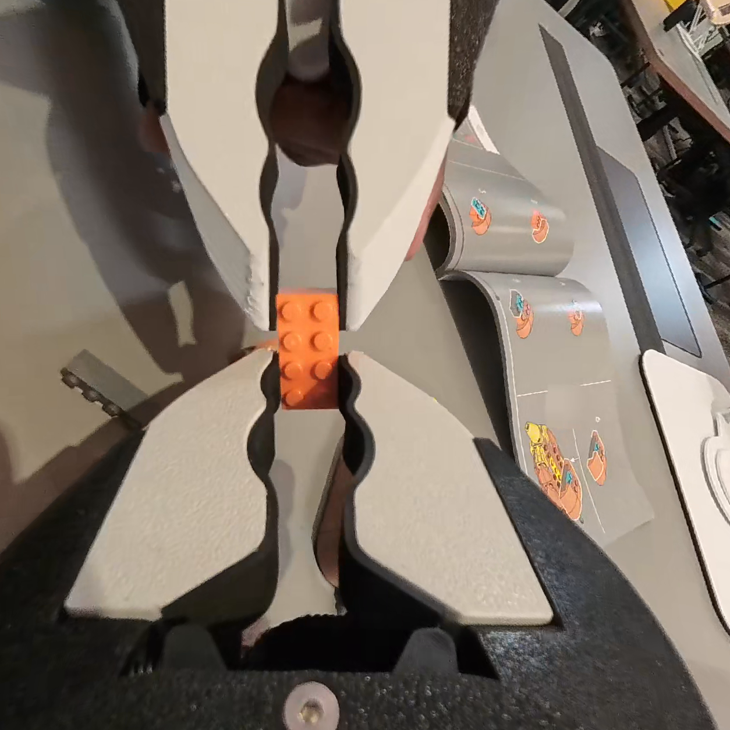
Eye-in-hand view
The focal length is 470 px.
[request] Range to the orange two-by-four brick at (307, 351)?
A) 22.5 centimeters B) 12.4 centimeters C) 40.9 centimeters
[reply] B
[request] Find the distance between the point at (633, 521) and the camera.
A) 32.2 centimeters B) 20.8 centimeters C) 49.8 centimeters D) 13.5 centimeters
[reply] A
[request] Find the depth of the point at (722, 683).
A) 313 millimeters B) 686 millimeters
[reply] A
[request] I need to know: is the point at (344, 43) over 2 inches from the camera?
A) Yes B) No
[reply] A
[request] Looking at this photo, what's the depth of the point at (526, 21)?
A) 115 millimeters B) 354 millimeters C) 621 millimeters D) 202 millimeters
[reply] C
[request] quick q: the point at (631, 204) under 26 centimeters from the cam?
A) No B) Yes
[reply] A
